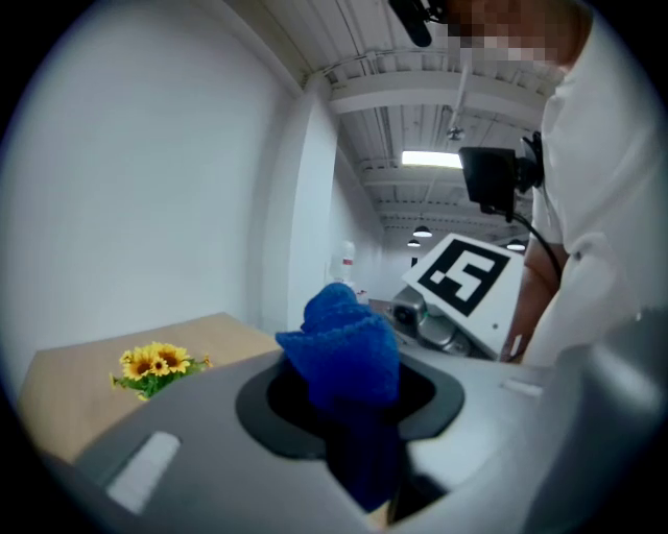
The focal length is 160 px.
Of the cloth seen at [343, 350] and the surface at [423, 228], the one sitting further away is the surface at [423, 228].
The estimated distance from the cloth seen at [343, 350] to the surface at [333, 221] is 2.0 m.
Relative to the camera, the surface at [376, 158] is deeper than the surface at [333, 221] by 0.4 m.
Taking depth into account, the surface at [273, 209] and the surface at [376, 158] are 2.3 m apart.
The surface at [385, 280] and the surface at [406, 235] are 1.5 m apart.
In this image, the depth of the surface at [273, 209] is roughly 1.0 m.
The camera sees the surface at [406, 235] at a depth of 4.4 m.
Relative to the camera, the surface at [426, 177] sits at a depth of 2.4 m.
